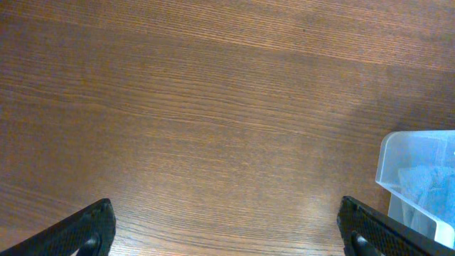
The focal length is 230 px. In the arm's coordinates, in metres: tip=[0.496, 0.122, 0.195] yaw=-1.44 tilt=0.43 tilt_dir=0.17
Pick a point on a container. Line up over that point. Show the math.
Container: at (416, 166)
Going straight down, the gripper lands at: (230, 151)
Gap right in the image ~ 0.238 m
Gap up in the image ~ -0.018 m
Image right, in the arm's axes = (cos(yaw), sin(yaw)) = (cos(-1.44), sin(-1.44)) = (0.130, -0.991)
Image up, in the arm's axes = (-sin(yaw), cos(yaw)) = (0.991, 0.130)
Move = gap right * image right + gap up * image up = 0.238 * (0.130, -0.991) + (-0.018) * (0.991, 0.130) = (0.013, -0.238) m
Goal = tip + move = (0.496, 0.122) + (0.013, -0.238) = (0.509, -0.116) m
Distance to move = sqrt(0.013**2 + (-0.238)**2) = 0.238 m
Lined up before moving (within 0.02 m)? 0.238 >= 0.02, so no
